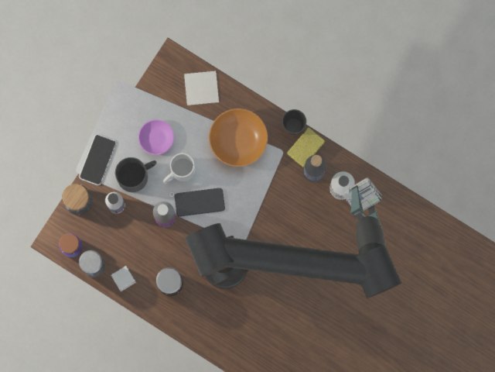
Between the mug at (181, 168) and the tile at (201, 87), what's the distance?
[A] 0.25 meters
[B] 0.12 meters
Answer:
[A]
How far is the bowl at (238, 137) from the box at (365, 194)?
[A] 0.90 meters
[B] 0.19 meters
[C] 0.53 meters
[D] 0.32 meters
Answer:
[C]
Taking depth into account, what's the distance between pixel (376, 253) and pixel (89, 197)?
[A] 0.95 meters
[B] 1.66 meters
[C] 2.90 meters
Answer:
[A]
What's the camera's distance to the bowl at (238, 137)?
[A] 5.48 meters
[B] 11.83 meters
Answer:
[A]
